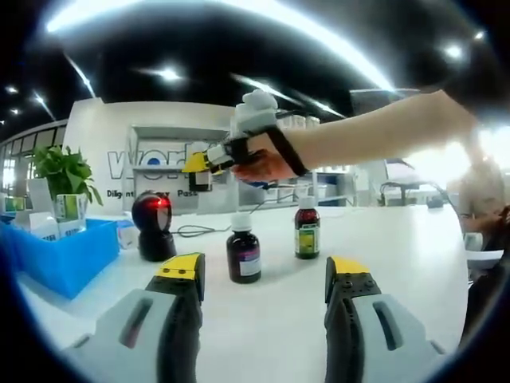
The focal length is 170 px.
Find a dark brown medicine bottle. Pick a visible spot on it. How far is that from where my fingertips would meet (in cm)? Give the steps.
Where the fingertips would meet: at (256, 253), depth ≈ 12.4 cm
Dark brown medicine bottle: at (243, 249), depth ≈ 21.2 cm
Ahead = object depth − fingertip depth = 21.2 − 12.4 = 8.8 cm
Right of the fingertips ≈ -1.9 cm
Down from the fingertips ≈ 3.0 cm
Straight-line distance = √(ahead² + right² + down²) = √(8.8² + (-1.9)² + 3.0²) = 9.5 cm
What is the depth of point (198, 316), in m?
0.07
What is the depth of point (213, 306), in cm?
15.2
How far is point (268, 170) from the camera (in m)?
0.29
